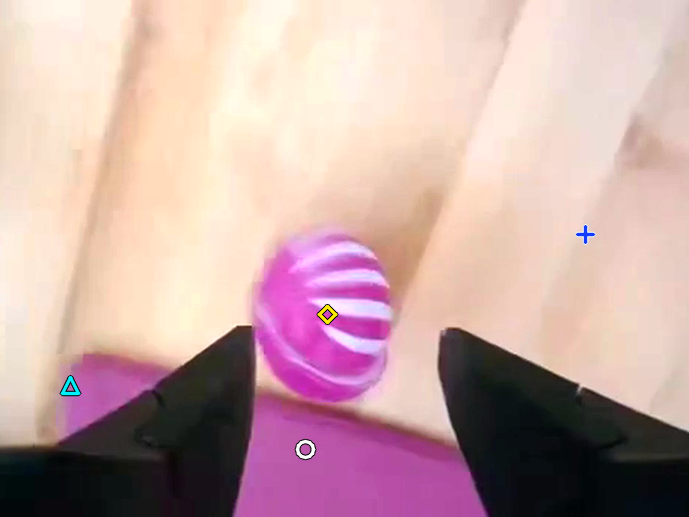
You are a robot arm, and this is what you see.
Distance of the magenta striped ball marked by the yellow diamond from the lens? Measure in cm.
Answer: 15
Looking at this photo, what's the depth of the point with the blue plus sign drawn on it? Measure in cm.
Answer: 18
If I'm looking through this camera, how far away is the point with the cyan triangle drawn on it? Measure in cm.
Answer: 22
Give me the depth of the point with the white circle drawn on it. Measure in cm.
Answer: 20
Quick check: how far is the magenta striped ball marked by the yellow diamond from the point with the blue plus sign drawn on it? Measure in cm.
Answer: 10
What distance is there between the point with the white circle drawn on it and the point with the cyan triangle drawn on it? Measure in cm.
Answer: 12
